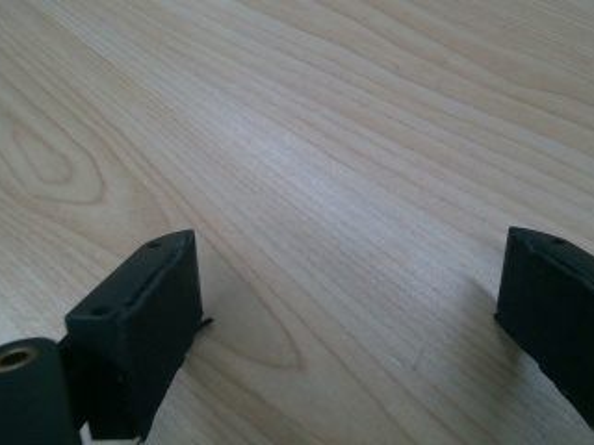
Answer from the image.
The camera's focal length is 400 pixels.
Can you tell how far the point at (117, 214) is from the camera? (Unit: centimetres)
around 12.0 cm
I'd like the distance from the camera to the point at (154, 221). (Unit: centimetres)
around 11.8 cm
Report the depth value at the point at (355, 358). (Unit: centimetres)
around 9.7 cm
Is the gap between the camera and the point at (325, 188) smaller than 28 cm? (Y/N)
Y
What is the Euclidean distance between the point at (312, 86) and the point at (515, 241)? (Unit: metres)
around 0.091 m
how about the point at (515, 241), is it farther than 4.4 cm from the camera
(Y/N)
Y
